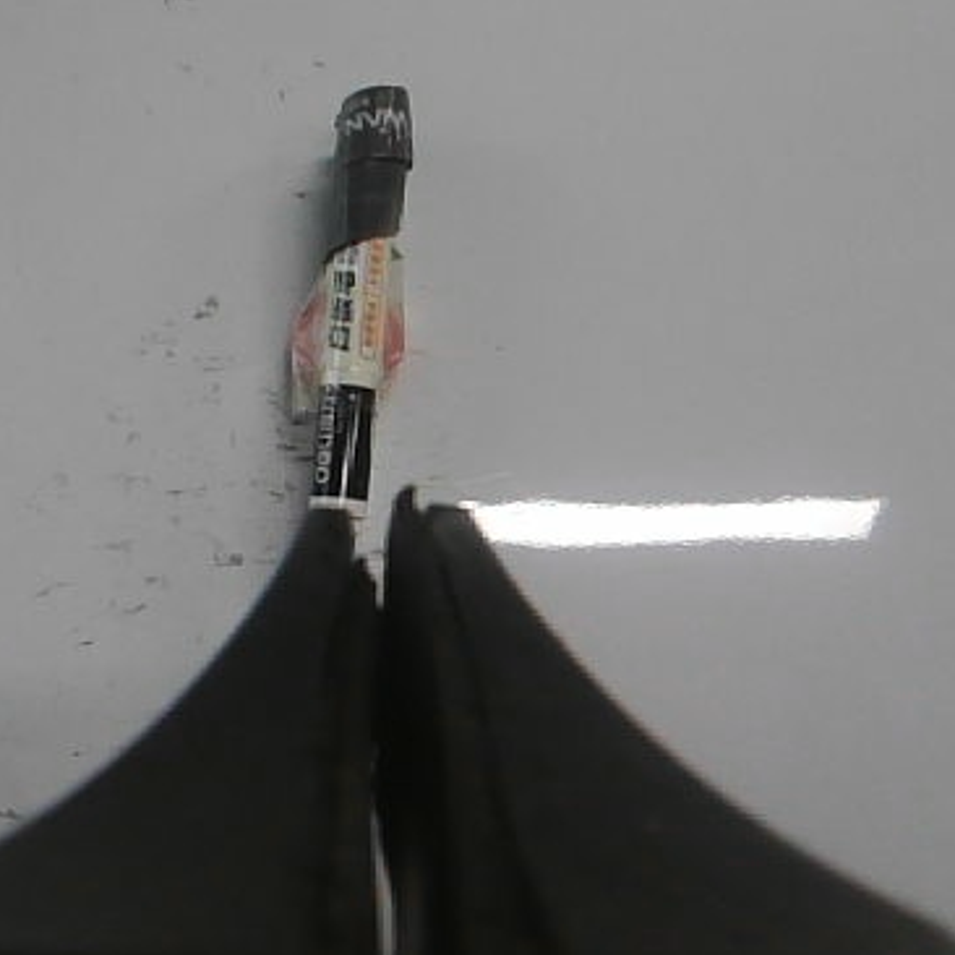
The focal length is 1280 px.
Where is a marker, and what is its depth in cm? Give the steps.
Position in the image: (353, 314)
Edge pixels: (312, 299), (398, 303)
Apparent span = sqrt((398 - 312)^2 + (303 - 299)^2) = 86 px
True span ≈ 2.2 cm
Distance from the camera = focal length * true span / apparent span = 1280 * 2.2 / 86 = 32.7 cm
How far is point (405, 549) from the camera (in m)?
0.117
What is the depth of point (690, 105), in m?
0.363
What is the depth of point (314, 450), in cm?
31.8
